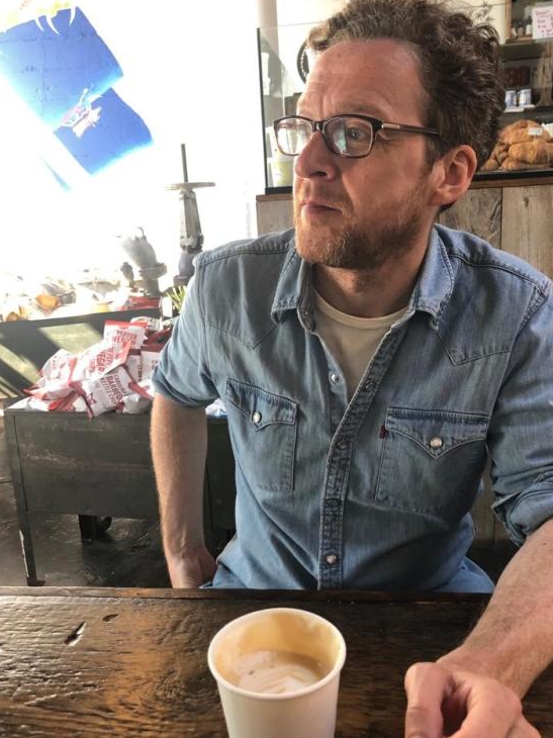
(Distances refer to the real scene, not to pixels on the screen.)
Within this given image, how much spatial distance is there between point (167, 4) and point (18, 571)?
4.65m

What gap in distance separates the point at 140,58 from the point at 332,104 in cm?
495

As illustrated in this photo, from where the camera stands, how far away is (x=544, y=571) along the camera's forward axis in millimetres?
904

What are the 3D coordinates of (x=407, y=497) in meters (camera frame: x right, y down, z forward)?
(0.23, 0.22, 1.14)

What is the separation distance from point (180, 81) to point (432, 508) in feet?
17.0

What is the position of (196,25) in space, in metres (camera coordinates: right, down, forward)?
(-0.65, -2.80, 5.38)

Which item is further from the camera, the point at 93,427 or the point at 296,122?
the point at 93,427

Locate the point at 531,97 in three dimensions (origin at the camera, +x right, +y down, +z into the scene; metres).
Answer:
(1.20, -1.28, 3.11)

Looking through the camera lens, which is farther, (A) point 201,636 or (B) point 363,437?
(B) point 363,437

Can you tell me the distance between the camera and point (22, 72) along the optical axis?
5390 mm

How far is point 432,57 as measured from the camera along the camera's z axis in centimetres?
121

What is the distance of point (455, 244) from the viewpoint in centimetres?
127

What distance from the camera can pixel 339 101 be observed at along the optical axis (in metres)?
1.15

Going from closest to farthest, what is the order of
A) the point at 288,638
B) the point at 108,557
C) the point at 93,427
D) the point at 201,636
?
the point at 288,638 → the point at 201,636 → the point at 93,427 → the point at 108,557

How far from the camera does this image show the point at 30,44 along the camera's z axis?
536 cm

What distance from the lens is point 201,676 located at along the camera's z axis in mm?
796

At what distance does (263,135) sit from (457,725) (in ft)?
9.23

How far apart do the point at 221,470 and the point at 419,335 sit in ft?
4.08

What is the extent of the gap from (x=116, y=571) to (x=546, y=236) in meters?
2.26

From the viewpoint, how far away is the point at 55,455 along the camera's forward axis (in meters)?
2.35

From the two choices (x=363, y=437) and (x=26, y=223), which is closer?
(x=363, y=437)

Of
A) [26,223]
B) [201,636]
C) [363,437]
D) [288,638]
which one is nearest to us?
[288,638]

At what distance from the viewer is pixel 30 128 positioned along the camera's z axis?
5.46m
